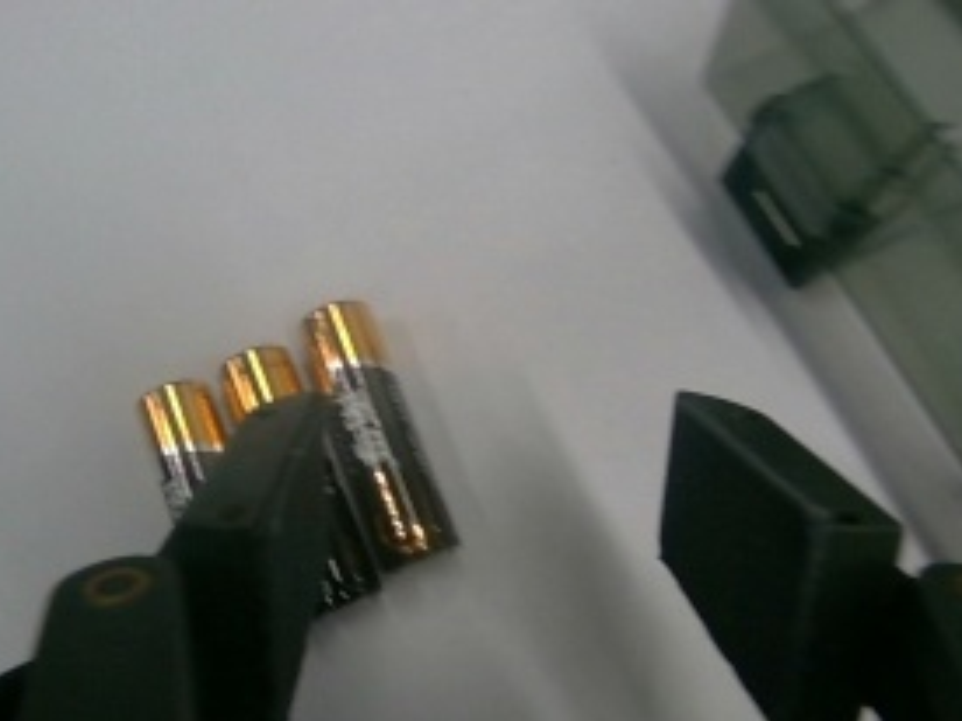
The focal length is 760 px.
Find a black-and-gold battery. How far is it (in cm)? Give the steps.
Position in the image: (386, 481)
Edges: (321, 310), (418, 558)
Size in the image = sqrt((418 - 321)**2 + (558 - 310)**2) = 266 px
True size ~ 4.9 cm
Distance from the camera = focal length * true size / size in the image = 760 * 4.9 / 266 = 14.0 cm
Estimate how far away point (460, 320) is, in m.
0.149
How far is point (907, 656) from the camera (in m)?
0.066
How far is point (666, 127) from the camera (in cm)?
15.6
